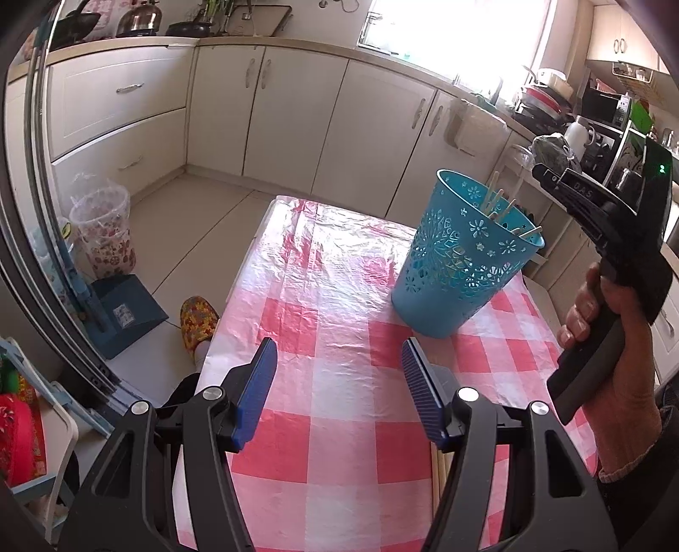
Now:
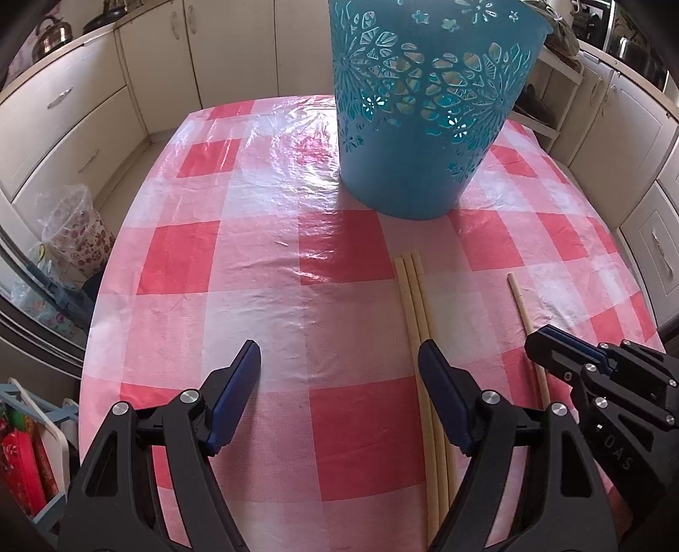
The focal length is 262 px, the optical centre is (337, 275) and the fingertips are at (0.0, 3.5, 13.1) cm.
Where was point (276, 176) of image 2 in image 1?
[352, 287]
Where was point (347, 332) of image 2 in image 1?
[394, 395]
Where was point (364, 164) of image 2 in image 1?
[414, 301]
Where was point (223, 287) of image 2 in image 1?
[324, 356]
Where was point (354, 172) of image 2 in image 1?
[406, 303]
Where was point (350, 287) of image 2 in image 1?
[397, 371]
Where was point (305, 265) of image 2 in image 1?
[373, 354]
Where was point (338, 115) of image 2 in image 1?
[409, 266]
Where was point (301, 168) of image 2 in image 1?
[367, 286]
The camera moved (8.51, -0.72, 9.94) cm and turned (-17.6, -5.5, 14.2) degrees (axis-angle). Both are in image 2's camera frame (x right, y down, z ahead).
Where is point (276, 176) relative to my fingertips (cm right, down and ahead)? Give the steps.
Same point in image 1: (352, 287)
Lens distortion: small
Corrected for the turn = (352, 287) rotated by (17.6, 5.5, -14.2) degrees = (371, 198)
Disparity in x = 371 - 276 = 95 px
Pixels from centre = 371 - 337 = 34 px
Depth = (focal length * move right - pixels from centre * move ahead) / disparity = (262 * 8.51 - 34 * 9.94) / 95 = (2229.62 - 337.96) / 95 = 1891.66 / 95 = 19.9 cm
Right of the camera ≈ -4.9 cm
Down from the camera ≈ -8.1 cm
From the fingertips = (right, down, depth) - fingertips = (-4.9, -8.1, 19.9) - (0.0, 3.5, 13.1) = (-4.9, -11.6, 6.8) cm
If I closed now, would that point be between the fingertips? no
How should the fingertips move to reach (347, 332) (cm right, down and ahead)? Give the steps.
Same point in image 1: (394, 395)
Lens distortion: too large to triangulate
Depth by eye ≈ 13.0 cm
Right of the camera = (x - centre x) * depth / focal length = (347 - 337) * 13.0 / 262 = 0.5 cm
Down from the camera = (y - centre y) * depth / focal length = (332 - 275) * 13.0 / 262 = 2.8 cm
From the fingertips = (right, down, depth) - fingertips = (0.5, 2.8, 13.0) - (0.0, 3.5, 13.1) = (0.5, -0.7, -0.1) cm
If I closed now, would that point be between the fingertips? yes
